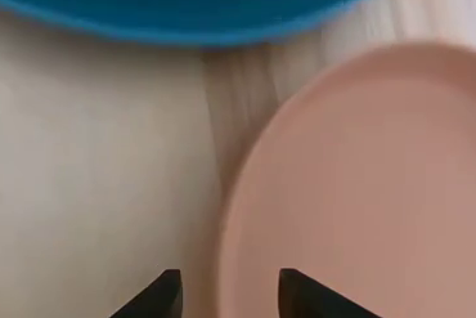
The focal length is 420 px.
(1) Align with the tan plate located at [421, 191]: left or right?
Solution: Looks like right.
(2) Could you estimate how far the blue plate located at [164, 10] is from the fingertips of the gripper?
Solution: 8.4cm away.
(3) If the end effector travels 10cm straight along where it's pointed, does it stop short of the tan plate located at [421, 191]? Return a boolean.
Solution: False
(4) Give the vertical distance between the gripper's pointing direction and the tan plate located at [421, 191] in the hand-mounted camera view.
Solution: 0.4cm up.
